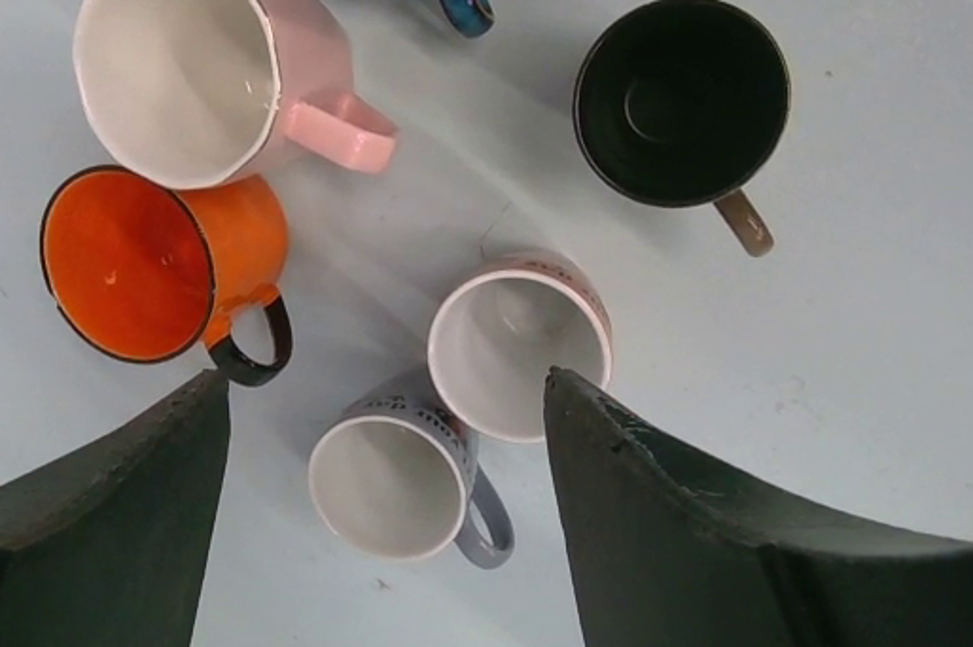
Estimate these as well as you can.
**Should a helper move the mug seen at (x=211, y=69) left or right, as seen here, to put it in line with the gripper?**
Right.

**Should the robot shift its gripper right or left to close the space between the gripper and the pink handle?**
Left.

